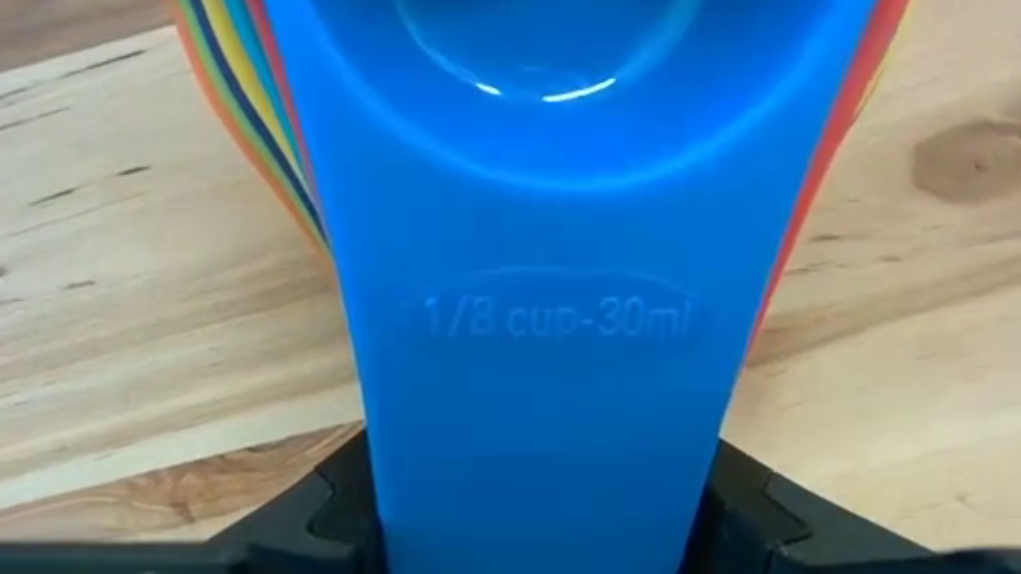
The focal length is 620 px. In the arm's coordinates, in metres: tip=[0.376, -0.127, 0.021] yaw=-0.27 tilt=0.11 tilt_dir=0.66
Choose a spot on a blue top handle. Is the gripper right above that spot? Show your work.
Blue top handle: at (540, 406)
Going straight down, the gripper lands at: (531, 422)
Gap right in the image ≈ -0.006 m
Gap up in the image ≈ 0.021 m
Image right, in the arm's axes = (cos(yaw), sin(yaw)) = (cos(-0.27), sin(-0.27)) = (0.964, -0.267)
Image up, in the arm's axes = (-sin(yaw), cos(yaw)) = (0.267, 0.964)
Move = gap right * image right + gap up * image up = -0.006 * (0.964, -0.267) + 0.021 * (0.267, 0.964) = (0.000, 0.022) m
New position = tip + move = (0.376, -0.127) + (0.000, 0.022) = (0.376, -0.105) m
Length of the move = sqrt(0.000^2 + 0.022^2) = 0.022 m
Lined up (within 0.02 m)? 0.022 >= 0.02, so no
